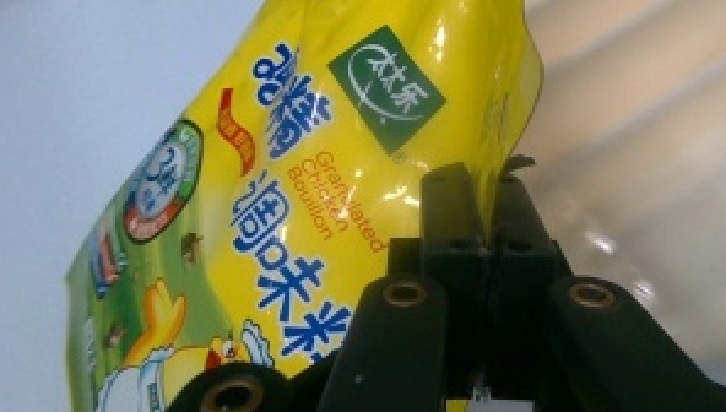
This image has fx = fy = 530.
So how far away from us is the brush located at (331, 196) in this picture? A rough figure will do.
not in view
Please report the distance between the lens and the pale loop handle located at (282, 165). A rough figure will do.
no pale loop handle in view
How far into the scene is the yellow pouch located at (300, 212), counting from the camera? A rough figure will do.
roughly 11 cm
